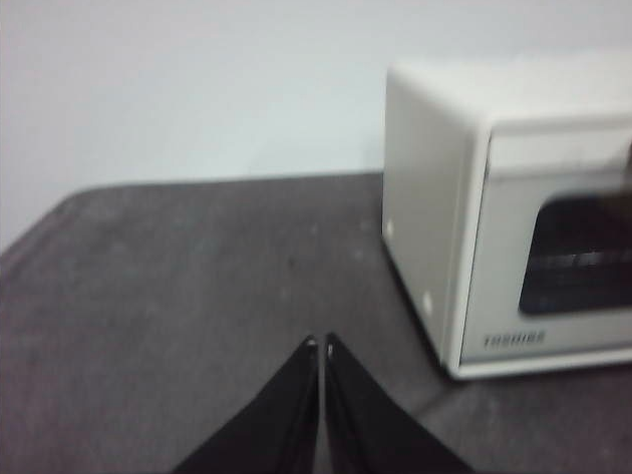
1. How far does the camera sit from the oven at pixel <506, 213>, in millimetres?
248
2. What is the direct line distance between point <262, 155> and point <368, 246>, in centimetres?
28.0
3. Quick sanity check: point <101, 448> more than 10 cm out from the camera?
yes
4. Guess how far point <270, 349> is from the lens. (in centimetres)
38.2
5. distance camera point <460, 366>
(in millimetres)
305
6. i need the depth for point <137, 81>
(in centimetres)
66.2
